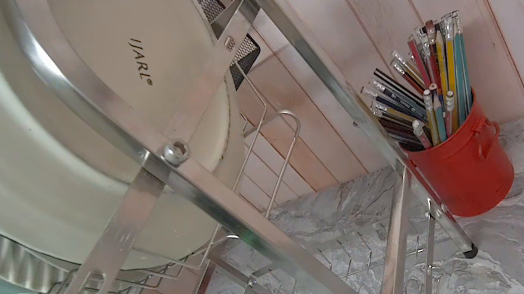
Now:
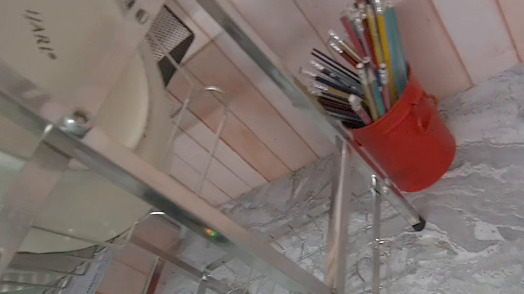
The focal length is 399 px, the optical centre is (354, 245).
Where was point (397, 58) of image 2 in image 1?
[461, 85]
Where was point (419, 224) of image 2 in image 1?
[471, 252]
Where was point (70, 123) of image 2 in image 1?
[169, 154]
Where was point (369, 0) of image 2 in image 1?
[439, 27]
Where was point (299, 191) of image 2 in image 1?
[347, 204]
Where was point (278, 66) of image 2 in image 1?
[344, 87]
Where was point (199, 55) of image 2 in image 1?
[261, 66]
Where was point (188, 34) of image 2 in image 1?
[254, 48]
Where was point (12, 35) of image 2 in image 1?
[118, 62]
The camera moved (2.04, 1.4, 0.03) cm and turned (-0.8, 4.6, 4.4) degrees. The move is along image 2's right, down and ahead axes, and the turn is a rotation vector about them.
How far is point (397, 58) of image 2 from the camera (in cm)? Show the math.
In image 1: (461, 85)
Lens distortion: small, but non-square pixels can throw off triangulation
Depth by eye ≈ 40.5 cm
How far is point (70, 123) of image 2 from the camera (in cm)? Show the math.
In image 1: (169, 154)
Lens distortion: small, but non-square pixels can throw off triangulation
Depth by eye ≈ 16.0 cm
